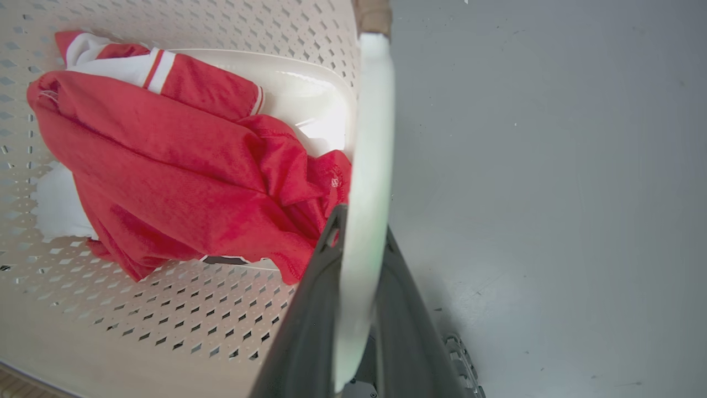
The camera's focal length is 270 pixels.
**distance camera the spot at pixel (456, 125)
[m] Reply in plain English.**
Relative to the camera, the spot at pixel (456, 125) sits at a depth of 0.427 meters.

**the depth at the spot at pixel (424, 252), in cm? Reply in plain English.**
In camera coordinates, the spot at pixel (424, 252) has a depth of 44.8 centimeters.

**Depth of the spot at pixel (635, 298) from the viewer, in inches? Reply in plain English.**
The spot at pixel (635, 298) sits 15.4 inches from the camera.

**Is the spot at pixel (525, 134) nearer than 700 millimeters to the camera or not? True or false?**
true

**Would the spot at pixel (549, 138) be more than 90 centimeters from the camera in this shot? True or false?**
false

